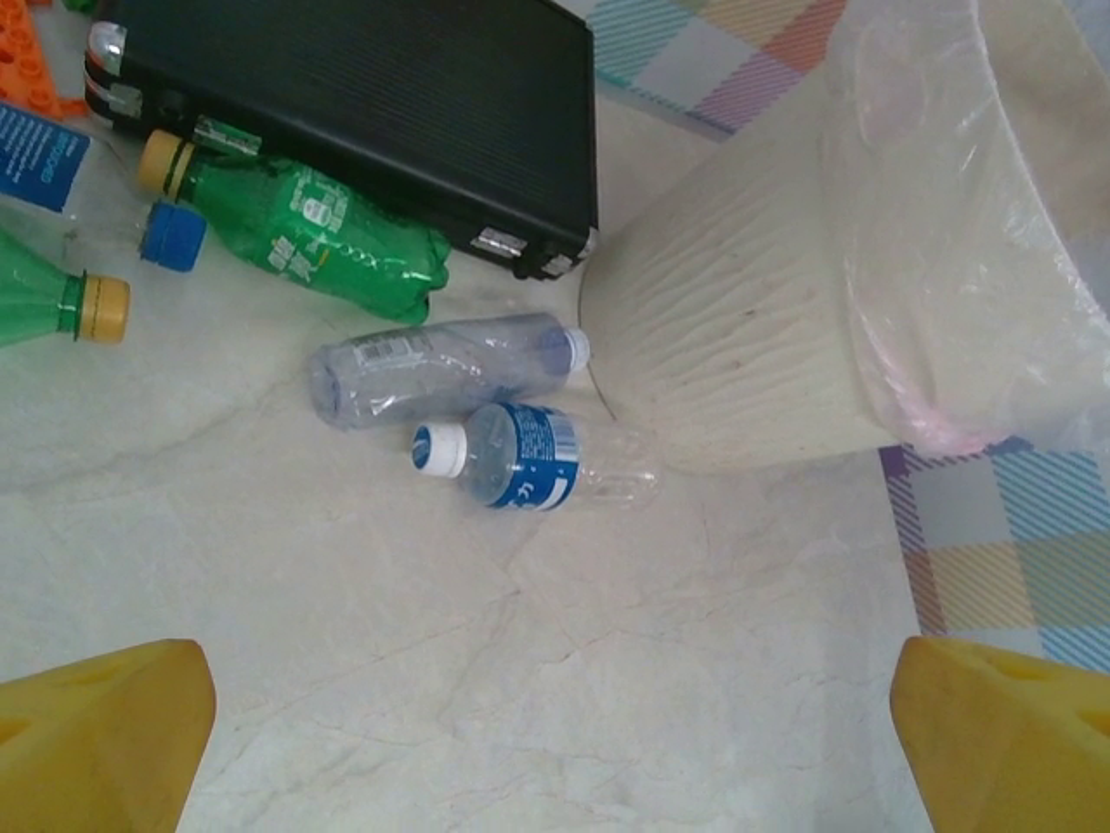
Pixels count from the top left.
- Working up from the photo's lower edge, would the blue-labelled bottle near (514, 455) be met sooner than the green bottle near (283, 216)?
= yes
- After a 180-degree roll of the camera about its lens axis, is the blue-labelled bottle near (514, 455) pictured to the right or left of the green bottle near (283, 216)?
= left
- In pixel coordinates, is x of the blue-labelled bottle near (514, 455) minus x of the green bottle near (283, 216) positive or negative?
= positive
